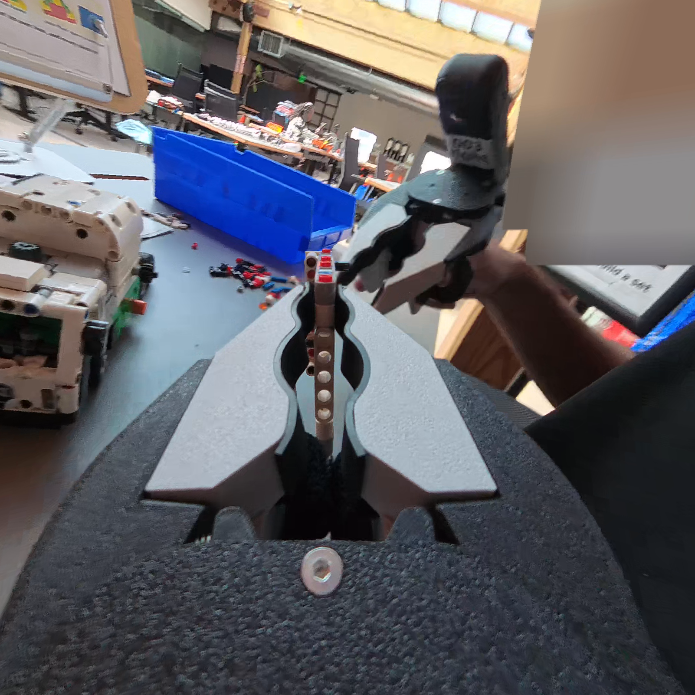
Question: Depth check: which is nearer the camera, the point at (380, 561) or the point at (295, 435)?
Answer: point at (380, 561)

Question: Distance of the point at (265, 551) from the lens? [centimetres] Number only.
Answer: 5.3

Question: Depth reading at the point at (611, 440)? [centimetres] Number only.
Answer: 25.1

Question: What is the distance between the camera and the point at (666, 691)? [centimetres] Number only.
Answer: 4.8

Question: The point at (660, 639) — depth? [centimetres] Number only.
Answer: 17.9

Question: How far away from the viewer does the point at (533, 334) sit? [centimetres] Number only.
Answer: 35.9

